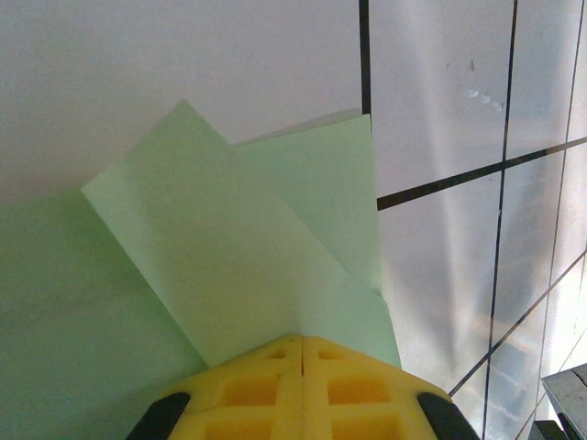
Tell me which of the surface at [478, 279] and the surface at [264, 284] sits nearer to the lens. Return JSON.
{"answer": "surface at [264, 284]"}
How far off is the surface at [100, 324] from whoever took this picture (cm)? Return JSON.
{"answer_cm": 6.2}
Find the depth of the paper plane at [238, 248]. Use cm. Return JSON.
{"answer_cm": 7.8}
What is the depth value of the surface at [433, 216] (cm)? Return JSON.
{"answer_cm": 13.1}
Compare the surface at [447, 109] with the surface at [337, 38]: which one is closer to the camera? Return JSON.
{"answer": "surface at [337, 38]"}
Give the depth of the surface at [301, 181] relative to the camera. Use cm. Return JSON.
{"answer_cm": 8.7}
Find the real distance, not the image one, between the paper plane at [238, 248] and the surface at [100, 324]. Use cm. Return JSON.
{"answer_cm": 2.9}
